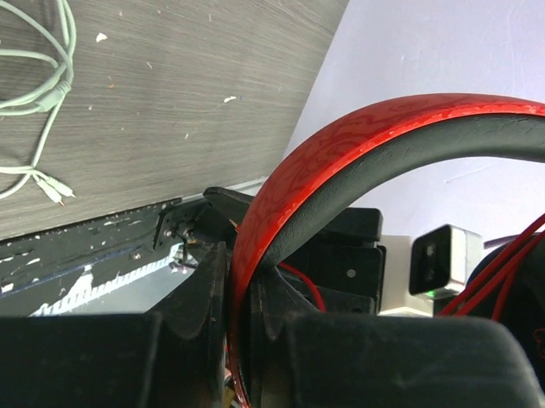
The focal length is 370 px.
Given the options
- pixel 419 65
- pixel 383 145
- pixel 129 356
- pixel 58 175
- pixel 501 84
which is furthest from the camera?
pixel 419 65

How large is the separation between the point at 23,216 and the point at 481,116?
1.198 ft

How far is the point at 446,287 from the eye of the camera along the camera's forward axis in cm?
22.8

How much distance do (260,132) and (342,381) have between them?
645 millimetres

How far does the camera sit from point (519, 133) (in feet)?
0.322

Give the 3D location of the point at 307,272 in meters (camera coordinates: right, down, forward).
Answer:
(0.025, 0.049, 0.273)

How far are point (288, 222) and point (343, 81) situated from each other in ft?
2.371

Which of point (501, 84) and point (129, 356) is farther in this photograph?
point (501, 84)

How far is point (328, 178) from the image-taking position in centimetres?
9.6

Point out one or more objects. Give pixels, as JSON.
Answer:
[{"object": "red band", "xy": [395, 126]}]

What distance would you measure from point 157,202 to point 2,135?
0.238 meters

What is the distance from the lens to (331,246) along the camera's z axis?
276 millimetres

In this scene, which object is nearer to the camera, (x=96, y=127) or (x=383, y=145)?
(x=383, y=145)

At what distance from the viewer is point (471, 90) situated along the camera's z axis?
680 millimetres

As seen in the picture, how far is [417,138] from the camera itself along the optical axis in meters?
0.096

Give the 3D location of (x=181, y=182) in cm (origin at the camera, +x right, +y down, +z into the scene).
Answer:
(-13.1, -3.1, 52.7)

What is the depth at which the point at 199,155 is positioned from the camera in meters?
0.532

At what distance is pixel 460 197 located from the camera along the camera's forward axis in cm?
71.7
